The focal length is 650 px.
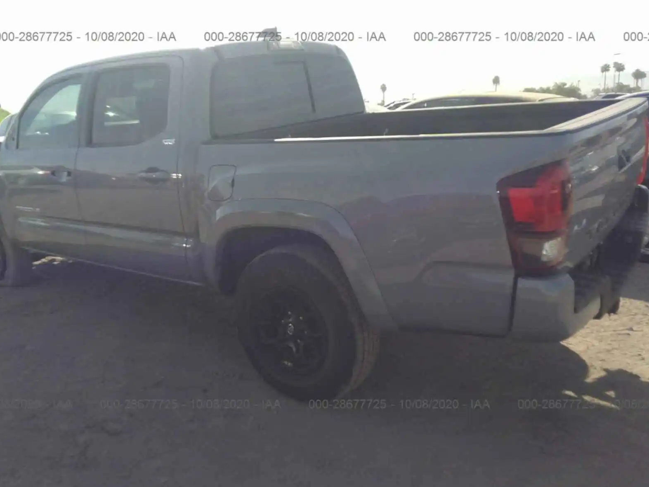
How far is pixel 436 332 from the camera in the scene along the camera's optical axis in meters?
3.06

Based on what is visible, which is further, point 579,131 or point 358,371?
point 358,371

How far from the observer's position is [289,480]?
2.87 metres

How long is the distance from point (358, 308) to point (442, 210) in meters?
0.73

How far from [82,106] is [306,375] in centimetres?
250

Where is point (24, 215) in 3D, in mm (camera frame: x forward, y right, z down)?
(5057, -2372, -224)

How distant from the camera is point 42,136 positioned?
4879 millimetres

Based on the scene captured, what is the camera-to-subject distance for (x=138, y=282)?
571 cm

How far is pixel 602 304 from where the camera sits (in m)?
3.18

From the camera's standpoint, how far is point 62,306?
5.16m

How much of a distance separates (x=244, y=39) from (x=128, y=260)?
5.33 ft

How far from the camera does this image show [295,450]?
3.11 m

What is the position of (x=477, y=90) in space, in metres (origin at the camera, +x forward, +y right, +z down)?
(10.46, 2.43, -2.44)

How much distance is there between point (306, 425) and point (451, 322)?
0.98m

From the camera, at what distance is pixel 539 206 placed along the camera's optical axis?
102 inches

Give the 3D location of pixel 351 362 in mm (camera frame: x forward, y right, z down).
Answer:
(3268, 135, 598)

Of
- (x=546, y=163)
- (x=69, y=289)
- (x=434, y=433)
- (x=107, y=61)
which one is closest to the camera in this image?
(x=546, y=163)

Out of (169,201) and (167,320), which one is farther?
(167,320)

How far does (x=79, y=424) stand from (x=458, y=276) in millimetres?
2122

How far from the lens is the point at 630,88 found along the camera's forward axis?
143ft

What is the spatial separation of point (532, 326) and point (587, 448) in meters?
0.77

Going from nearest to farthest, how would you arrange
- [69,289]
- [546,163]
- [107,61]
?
[546,163], [107,61], [69,289]
